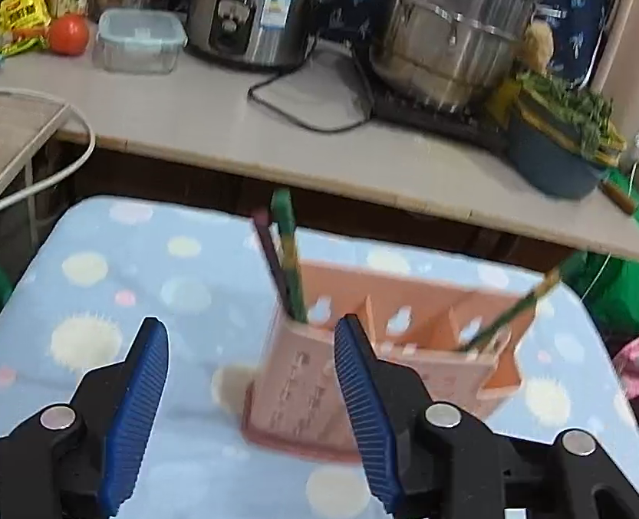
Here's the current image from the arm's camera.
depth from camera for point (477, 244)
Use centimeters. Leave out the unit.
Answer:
86.3
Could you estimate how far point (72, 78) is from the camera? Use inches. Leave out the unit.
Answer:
24.7
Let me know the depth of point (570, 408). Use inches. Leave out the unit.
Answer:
17.6
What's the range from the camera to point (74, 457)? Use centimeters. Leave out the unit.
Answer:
6.8
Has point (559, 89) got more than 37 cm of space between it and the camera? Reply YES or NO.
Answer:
YES
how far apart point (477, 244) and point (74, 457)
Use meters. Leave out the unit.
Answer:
0.866
